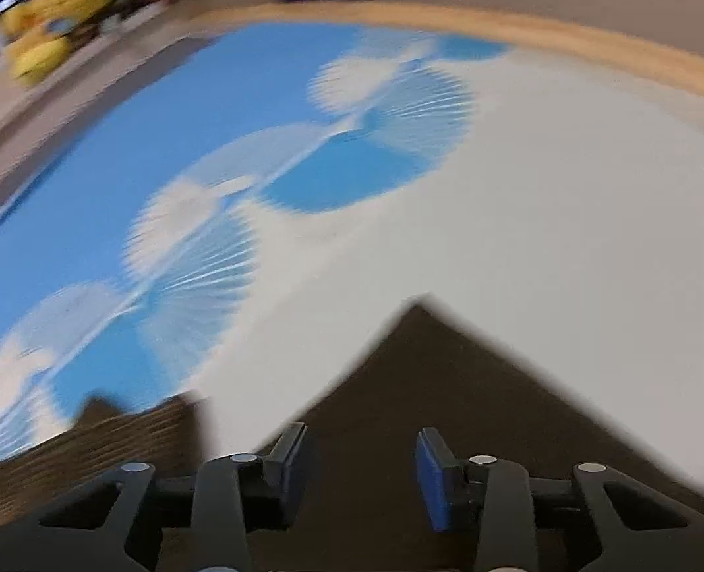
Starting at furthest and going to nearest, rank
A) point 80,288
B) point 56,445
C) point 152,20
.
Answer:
point 152,20 > point 80,288 > point 56,445

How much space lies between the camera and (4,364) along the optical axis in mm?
501

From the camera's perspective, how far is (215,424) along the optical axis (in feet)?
1.115

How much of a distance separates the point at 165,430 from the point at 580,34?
577 millimetres

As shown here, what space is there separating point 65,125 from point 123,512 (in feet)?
4.326

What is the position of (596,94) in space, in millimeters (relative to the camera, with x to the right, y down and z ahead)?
(246, -200, 439)

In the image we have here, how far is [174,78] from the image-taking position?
94.5 centimetres

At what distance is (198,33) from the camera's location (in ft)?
3.824

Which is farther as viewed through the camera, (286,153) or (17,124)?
(17,124)

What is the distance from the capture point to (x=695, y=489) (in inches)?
7.80

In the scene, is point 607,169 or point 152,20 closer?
point 607,169

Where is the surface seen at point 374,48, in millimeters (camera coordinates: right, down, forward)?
(30, -341, 658)

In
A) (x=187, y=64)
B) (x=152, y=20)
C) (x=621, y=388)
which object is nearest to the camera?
(x=621, y=388)

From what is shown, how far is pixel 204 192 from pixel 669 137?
492mm

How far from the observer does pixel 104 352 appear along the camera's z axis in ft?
1.434

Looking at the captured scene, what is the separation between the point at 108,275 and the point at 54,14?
106.5 centimetres

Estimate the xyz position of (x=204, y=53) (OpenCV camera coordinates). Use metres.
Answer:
(-0.329, -0.522, 0.993)

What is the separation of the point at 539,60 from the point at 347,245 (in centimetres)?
32.9

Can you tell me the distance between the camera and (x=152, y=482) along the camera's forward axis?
0.272 ft

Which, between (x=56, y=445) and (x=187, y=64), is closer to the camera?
(x=56, y=445)

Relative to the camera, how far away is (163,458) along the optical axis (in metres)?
0.322

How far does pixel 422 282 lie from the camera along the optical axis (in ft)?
1.176

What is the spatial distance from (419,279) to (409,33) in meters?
0.451
